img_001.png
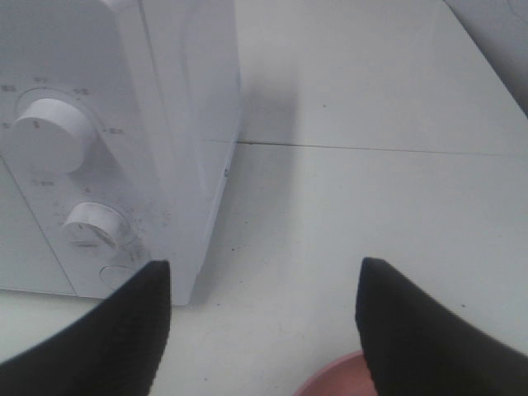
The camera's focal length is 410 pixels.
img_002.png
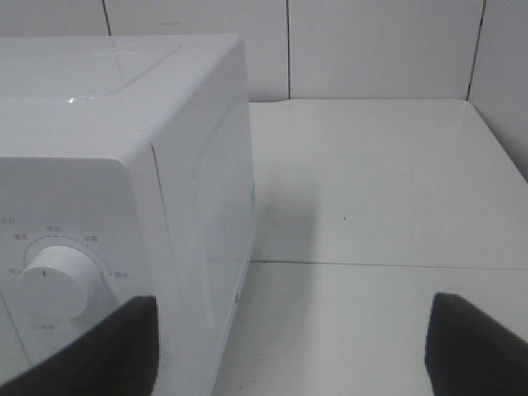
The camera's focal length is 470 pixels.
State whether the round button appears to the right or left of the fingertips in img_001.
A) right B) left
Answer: B)
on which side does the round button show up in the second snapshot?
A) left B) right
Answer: A)
